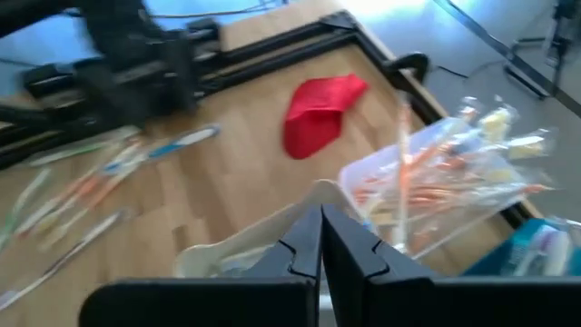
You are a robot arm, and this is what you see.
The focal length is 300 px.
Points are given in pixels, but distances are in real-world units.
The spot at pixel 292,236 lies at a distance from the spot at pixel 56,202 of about 493 mm.
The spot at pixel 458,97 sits 1538 mm from the camera.
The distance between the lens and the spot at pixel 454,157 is 347 mm.
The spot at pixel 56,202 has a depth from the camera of 423 mm.
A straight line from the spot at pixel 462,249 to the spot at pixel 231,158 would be 336 mm long.
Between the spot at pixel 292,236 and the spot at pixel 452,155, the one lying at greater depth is the spot at pixel 452,155.
